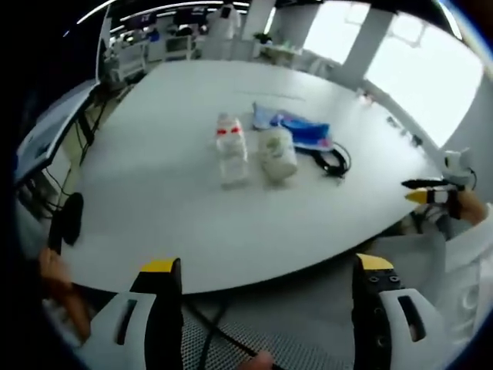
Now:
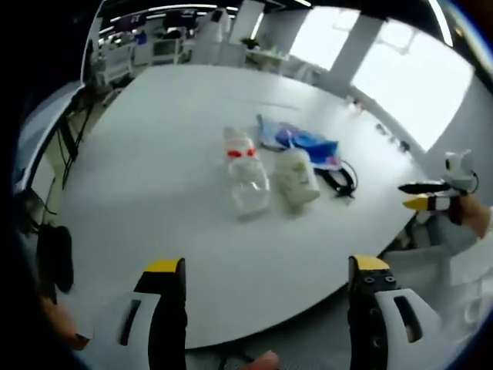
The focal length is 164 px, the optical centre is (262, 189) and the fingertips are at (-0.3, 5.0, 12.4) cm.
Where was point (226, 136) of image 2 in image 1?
[220, 119]
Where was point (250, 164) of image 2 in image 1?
[235, 141]
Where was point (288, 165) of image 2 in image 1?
[265, 140]
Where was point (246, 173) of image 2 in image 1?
[231, 149]
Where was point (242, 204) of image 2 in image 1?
[224, 174]
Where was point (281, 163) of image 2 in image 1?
[261, 140]
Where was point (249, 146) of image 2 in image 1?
[236, 126]
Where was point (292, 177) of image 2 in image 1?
[267, 151]
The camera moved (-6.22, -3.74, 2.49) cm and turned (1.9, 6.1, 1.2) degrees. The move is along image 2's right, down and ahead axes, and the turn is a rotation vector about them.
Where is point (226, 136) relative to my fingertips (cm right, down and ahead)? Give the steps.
Match in image 1: (220, 119)
Lens distortion: too large to triangulate
Depth ≈ 28.7 cm
Right of the camera ≈ -6.6 cm
Down from the camera ≈ -9.9 cm
From the fingertips = (right, down, depth) - fingertips = (-6.6, -9.9, 28.7) - (-0.3, 5.0, 12.4) = (-6.3, -14.9, 16.3) cm
Between the fingers? no
